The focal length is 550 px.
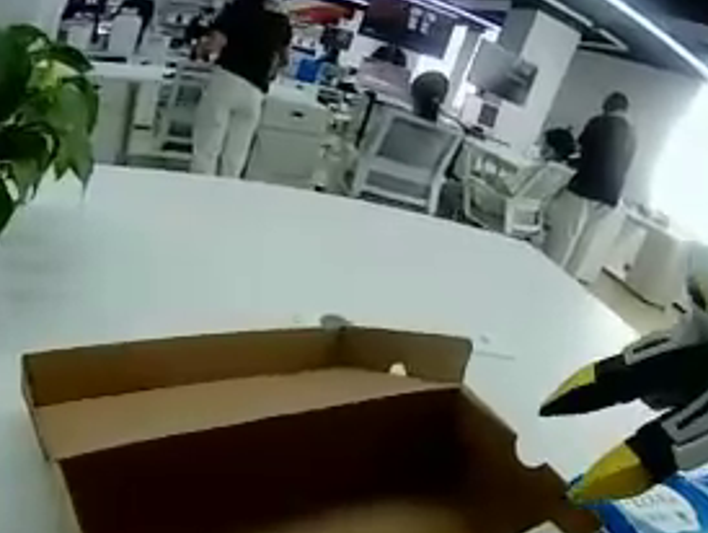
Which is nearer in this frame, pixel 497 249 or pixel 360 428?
pixel 360 428

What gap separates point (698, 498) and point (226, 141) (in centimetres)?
268.8

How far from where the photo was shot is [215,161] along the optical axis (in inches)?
109.18

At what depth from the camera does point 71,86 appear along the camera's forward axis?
0.53 meters

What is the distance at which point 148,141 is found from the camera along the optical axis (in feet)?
10.18

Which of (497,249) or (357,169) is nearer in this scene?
(497,249)

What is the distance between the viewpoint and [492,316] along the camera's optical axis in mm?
794

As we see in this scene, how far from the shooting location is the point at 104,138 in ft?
9.35

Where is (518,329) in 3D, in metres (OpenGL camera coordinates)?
(0.244, -0.089, -0.783)

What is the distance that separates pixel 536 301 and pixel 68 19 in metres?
5.75

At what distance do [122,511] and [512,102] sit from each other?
3.78 m

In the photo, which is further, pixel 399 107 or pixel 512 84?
pixel 512 84

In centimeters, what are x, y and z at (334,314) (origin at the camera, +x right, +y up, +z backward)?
(-2.3, -5.7, -65.0)

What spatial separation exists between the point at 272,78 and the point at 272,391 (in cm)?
262.7

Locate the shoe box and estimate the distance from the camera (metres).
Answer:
[308, 508], 0.349 metres

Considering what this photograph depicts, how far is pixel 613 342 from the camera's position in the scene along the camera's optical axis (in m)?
0.88

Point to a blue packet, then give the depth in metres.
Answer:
(691, 521), 0.394 metres

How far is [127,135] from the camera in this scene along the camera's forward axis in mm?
3069

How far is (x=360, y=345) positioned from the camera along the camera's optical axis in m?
0.50
